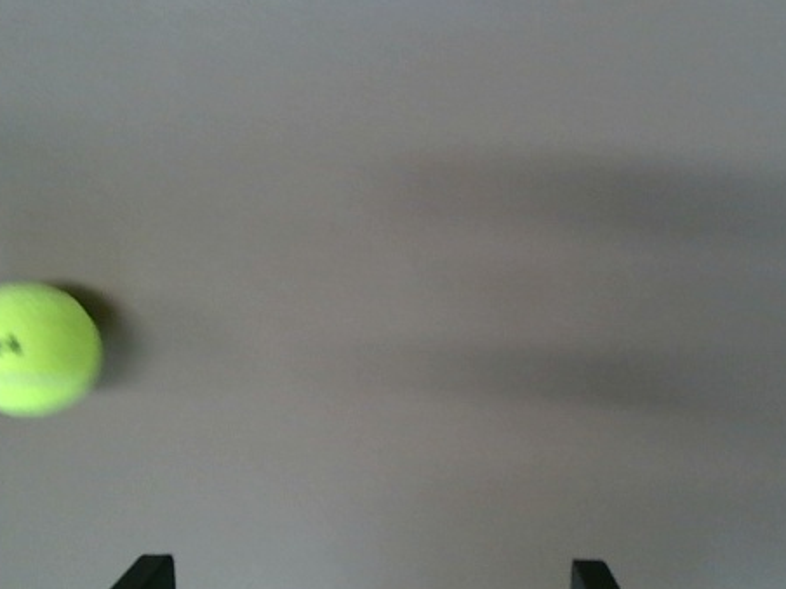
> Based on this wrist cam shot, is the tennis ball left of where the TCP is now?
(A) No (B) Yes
B
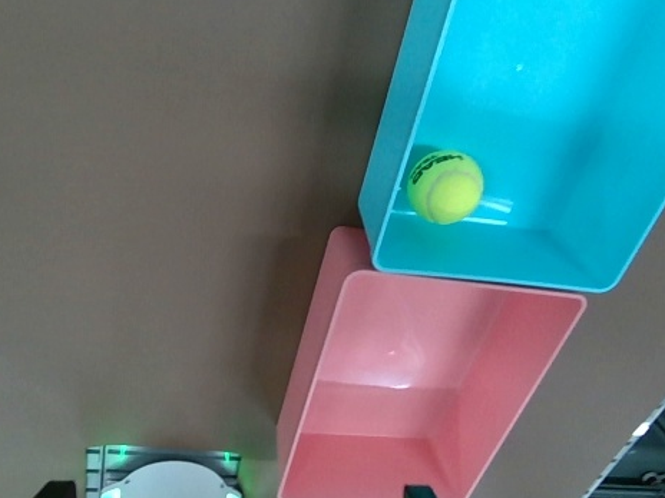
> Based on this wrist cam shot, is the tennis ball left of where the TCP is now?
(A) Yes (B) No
B
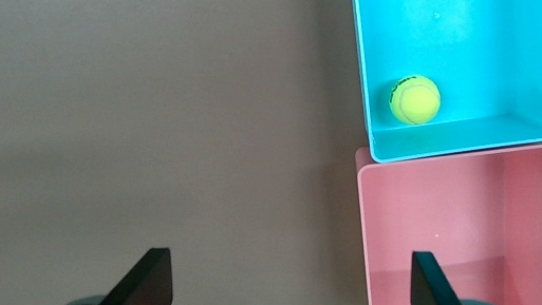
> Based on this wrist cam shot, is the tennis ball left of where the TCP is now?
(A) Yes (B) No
B
